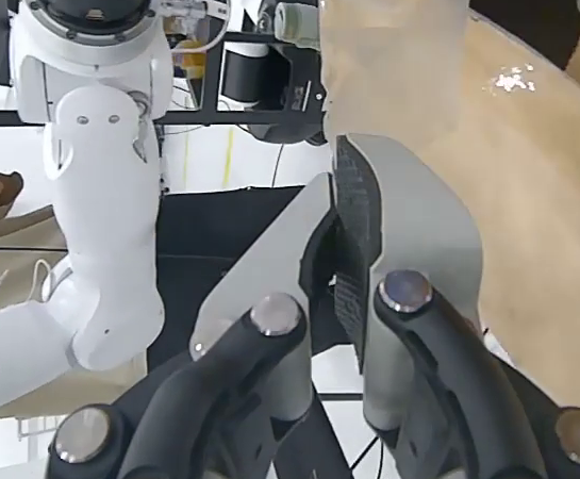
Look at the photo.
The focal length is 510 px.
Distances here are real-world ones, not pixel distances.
line length the spot at x=457, y=11 to the spot at x=22, y=73 ... 28 cm
the spot at x=457, y=11 vs the spot at x=30, y=365 nearer ... the spot at x=457, y=11
the spot at x=139, y=445 ↔ the spot at x=437, y=353 distance ... 4 cm
the spot at x=437, y=353 distance from viewpoint ... 7 cm
distant one of the spot at x=22, y=73, the spot at x=139, y=445 ... the spot at x=22, y=73
lens-to-spot at x=392, y=217 distance ... 9 cm
Distance (the spot at x=30, y=365, the spot at x=517, y=226) ... 50 cm
